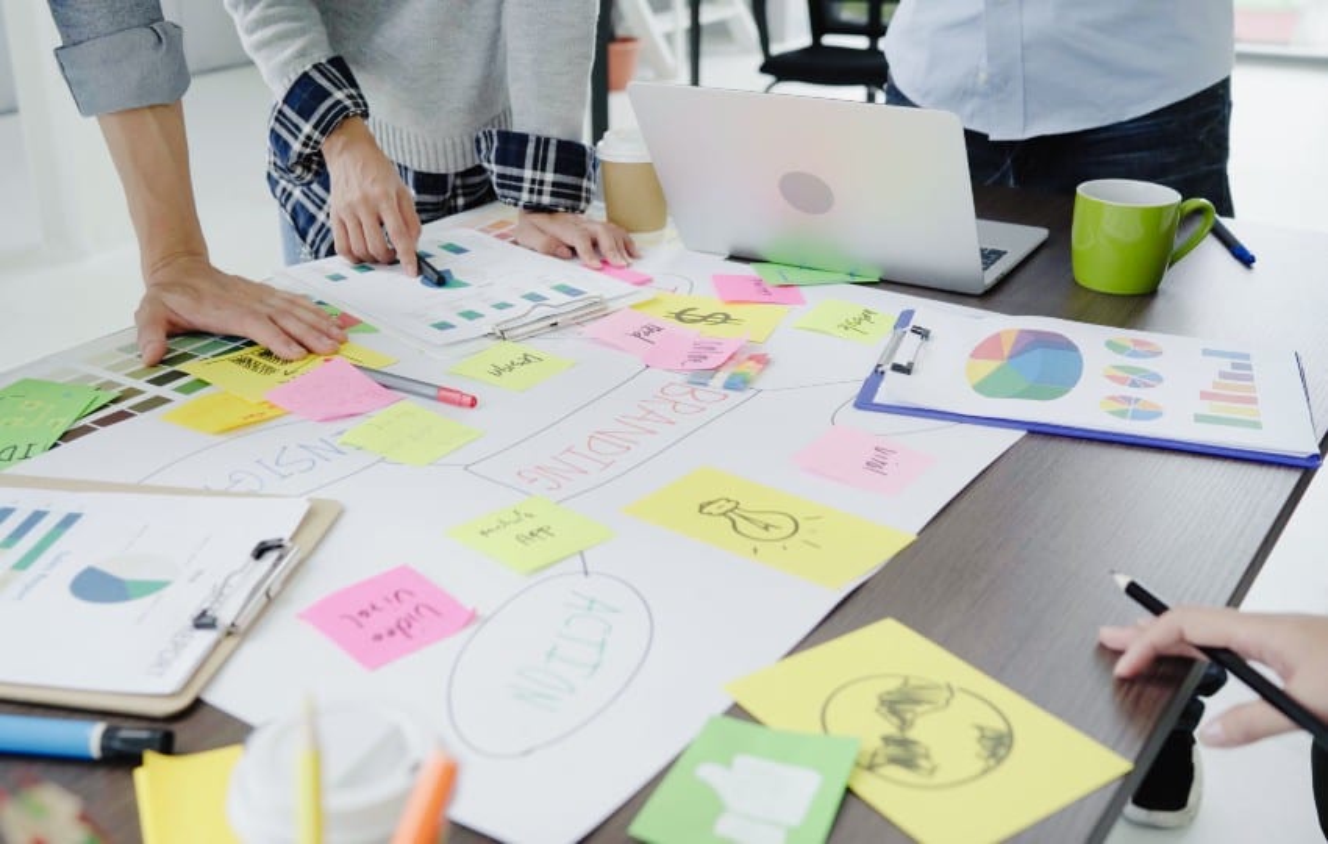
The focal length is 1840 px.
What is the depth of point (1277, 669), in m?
0.900
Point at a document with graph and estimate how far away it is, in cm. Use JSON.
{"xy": [1099, 385], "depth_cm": 114.4}
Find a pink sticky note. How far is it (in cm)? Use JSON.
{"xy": [388, 616], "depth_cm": 91.8}
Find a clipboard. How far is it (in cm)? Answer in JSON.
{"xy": [914, 364], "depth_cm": 117.1}
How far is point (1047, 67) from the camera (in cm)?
153.0
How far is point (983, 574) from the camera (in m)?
0.958
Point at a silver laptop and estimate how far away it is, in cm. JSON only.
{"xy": [825, 186], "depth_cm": 130.9}
